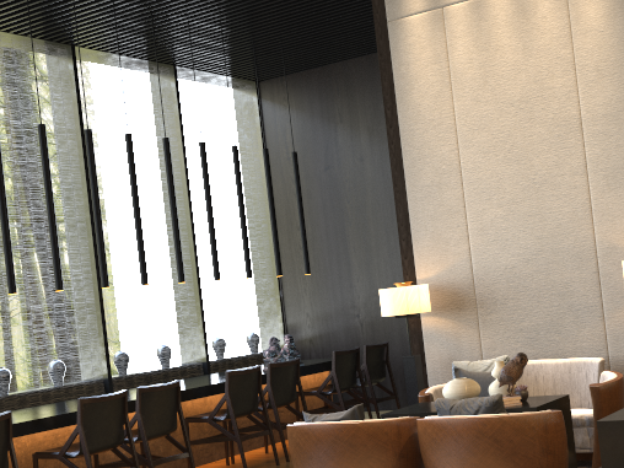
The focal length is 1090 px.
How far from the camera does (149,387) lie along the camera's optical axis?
25.0 feet

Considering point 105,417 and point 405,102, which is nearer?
point 105,417

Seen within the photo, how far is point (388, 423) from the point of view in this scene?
595cm

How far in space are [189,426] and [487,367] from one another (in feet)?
9.19

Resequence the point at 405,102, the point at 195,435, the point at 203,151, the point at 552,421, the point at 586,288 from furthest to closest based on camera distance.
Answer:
1. the point at 203,151
2. the point at 195,435
3. the point at 405,102
4. the point at 586,288
5. the point at 552,421

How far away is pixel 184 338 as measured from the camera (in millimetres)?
11548

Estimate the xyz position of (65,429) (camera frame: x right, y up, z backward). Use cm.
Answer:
(-182, -144, -798)

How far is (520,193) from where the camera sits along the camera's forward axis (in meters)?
7.98

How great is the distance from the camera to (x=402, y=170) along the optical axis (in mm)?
8512

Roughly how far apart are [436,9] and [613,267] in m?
2.38

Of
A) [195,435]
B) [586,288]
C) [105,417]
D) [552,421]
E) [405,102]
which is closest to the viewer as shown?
[552,421]

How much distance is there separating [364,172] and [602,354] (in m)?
4.96

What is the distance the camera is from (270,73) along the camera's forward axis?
12.5 meters

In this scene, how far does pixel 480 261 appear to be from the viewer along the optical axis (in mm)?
8150

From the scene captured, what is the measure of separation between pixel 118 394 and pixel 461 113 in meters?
3.28

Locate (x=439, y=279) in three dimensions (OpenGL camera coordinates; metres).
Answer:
(0.98, -0.35, -8.33)

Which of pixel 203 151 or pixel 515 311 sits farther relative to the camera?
pixel 203 151

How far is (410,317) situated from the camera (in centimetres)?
845

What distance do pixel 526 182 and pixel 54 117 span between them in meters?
4.54

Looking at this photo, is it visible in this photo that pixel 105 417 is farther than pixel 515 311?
No

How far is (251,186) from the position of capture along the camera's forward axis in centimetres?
1291

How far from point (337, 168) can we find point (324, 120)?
0.57 metres

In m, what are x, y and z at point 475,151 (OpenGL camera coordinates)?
(1.23, 0.61, -8.17)
